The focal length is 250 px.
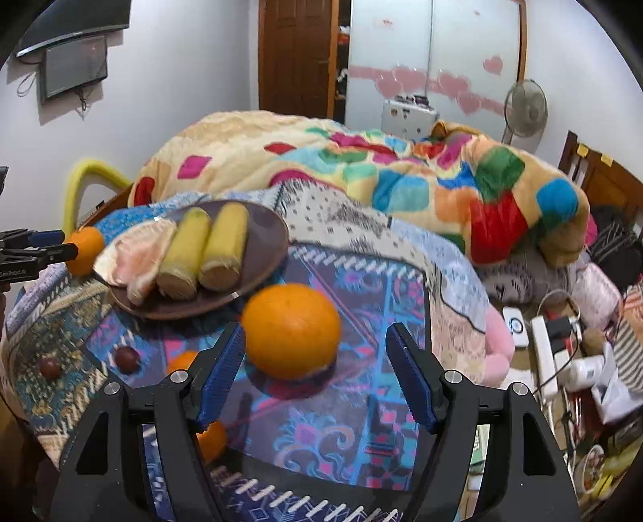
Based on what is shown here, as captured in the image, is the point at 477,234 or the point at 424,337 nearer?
the point at 424,337

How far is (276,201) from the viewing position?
0.391 m

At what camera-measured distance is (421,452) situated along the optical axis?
10.8 centimetres

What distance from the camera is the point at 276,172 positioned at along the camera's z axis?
0.439 meters

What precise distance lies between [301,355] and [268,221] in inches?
6.74

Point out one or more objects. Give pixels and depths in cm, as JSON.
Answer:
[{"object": "bedspread", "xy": [362, 289], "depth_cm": 20.9}]

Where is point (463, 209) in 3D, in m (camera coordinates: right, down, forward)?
(0.292, -0.111, 0.416)

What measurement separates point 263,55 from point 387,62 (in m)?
1.394

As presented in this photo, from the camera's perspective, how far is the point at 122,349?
13.6 centimetres

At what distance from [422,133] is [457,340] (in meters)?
1.440

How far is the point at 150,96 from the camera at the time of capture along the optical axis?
1017 mm

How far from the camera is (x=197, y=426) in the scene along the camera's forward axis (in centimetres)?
5.8

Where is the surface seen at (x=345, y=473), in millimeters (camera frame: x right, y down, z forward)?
(17, 114, 101)

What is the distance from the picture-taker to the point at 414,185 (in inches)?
18.69

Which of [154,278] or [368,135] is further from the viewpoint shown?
[368,135]

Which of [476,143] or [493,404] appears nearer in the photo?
[493,404]

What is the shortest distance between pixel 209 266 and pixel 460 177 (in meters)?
0.613

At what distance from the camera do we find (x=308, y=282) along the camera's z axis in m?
0.216
